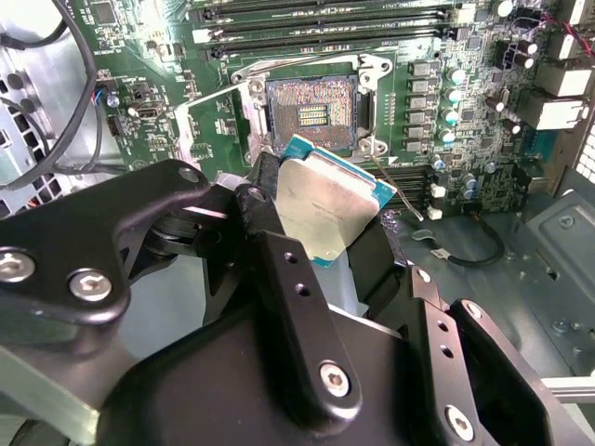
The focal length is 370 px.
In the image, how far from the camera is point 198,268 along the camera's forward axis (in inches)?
10.67

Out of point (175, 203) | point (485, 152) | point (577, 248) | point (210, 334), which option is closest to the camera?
point (210, 334)

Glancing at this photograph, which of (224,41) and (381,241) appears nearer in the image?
(381,241)

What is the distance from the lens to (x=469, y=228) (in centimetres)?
28.5

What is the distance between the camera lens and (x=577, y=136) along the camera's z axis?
22.6 centimetres

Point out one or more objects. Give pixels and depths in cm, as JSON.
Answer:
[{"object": "cpu", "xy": [327, 207], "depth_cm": 14.3}]

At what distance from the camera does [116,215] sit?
79mm

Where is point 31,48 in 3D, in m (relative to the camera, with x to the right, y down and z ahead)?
(-0.175, -0.114, 0.241)

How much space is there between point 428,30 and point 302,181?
0.150 metres

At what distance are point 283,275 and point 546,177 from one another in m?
0.247

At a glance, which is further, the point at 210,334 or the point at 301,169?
the point at 301,169

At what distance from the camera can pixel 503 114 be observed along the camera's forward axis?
0.815 feet

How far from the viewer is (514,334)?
20.6 centimetres

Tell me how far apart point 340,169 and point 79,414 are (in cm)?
10.8

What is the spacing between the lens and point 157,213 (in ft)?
0.293

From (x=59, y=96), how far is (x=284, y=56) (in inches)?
6.48

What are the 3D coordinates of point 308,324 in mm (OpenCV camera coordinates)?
(2, 20, 71)

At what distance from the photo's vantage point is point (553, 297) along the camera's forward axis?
212 mm
